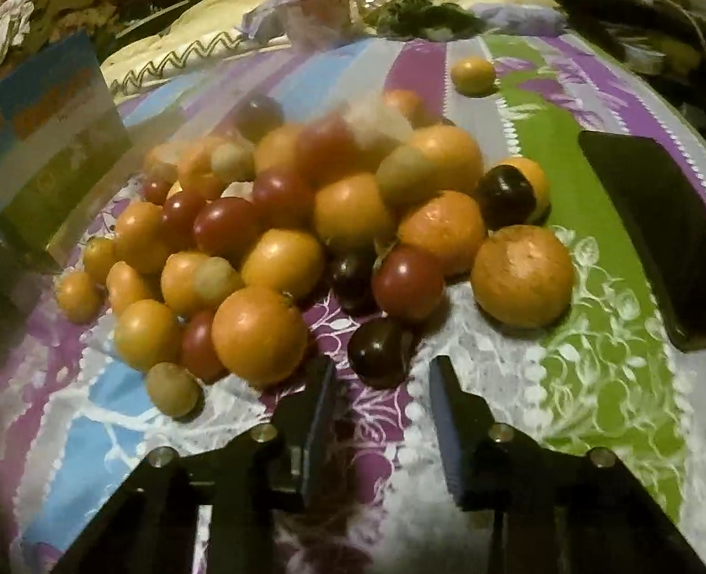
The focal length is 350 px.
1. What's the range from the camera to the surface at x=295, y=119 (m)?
0.290 m.
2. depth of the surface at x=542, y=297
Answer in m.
0.109 m.
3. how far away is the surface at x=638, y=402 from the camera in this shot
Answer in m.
0.091 m.
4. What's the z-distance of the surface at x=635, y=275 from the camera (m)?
0.122 m.
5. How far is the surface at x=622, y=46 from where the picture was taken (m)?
0.600 m.
